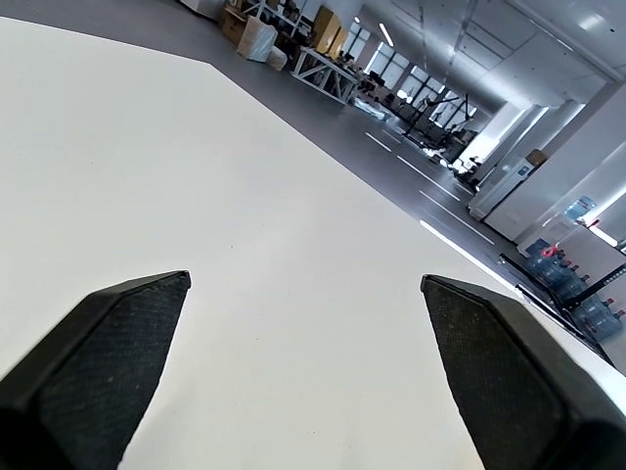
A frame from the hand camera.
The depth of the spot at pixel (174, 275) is nine centimetres.
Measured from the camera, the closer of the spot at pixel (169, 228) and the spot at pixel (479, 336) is the spot at pixel (479, 336).
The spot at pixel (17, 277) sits thirteen centimetres from the camera.
